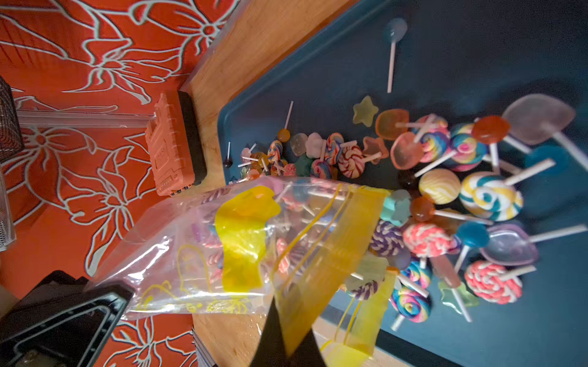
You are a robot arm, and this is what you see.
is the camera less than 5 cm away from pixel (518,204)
no
